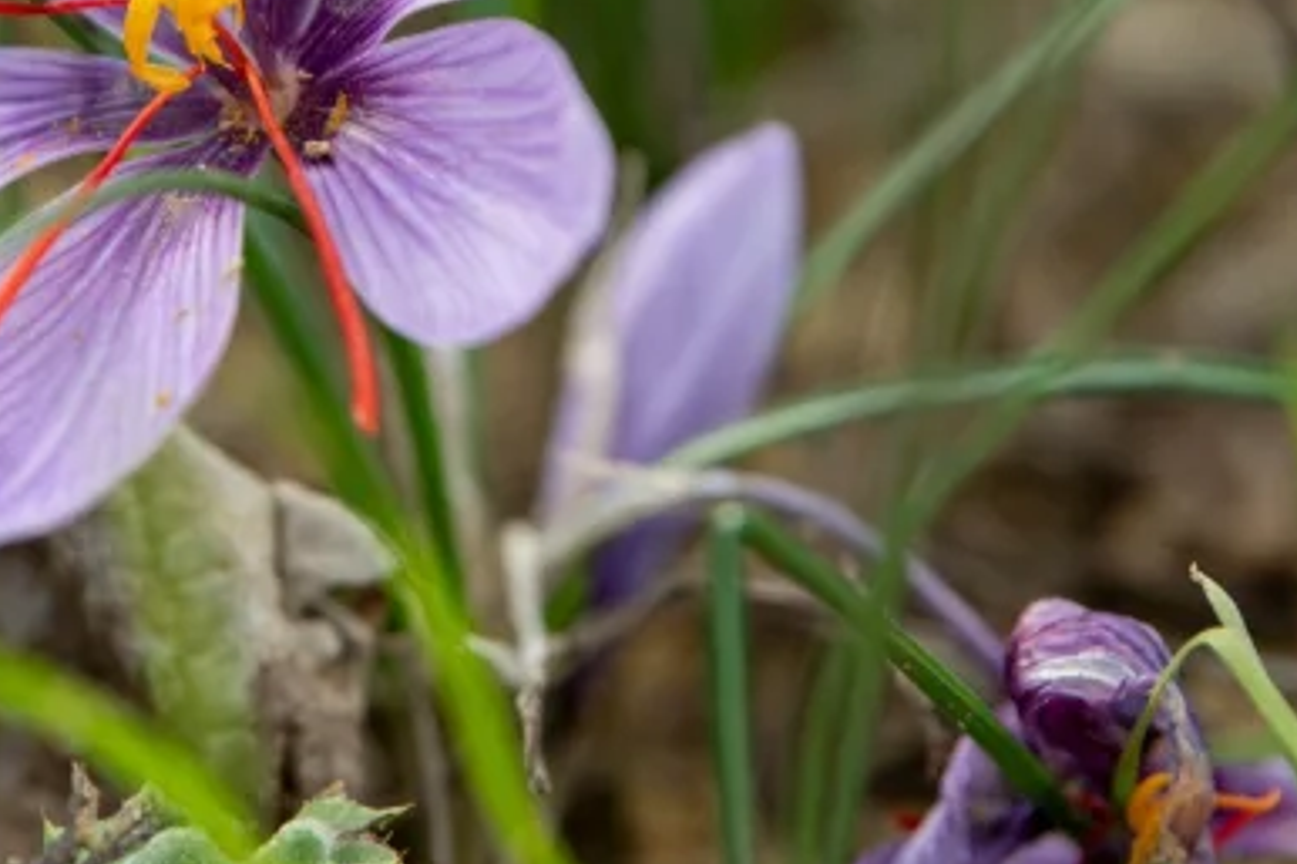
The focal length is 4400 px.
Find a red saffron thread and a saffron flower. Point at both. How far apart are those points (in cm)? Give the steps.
Red saffron thread: pixel (320, 240), depth: about 24.8 cm
Saffron flower: pixel (216, 21), depth: about 26.4 cm
Gap in the image plane: about 1.3 cm
Depth gap = 26.4 - 24.8 = 1.6 cm
Total distance = sqrt(gap in the image plane^2 + depth gap^2) = sqrt(1.3^2 + 1.6^2) = 2.1 cm
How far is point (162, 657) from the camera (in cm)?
27.9
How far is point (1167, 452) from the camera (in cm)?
35.9
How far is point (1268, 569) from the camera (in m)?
0.345
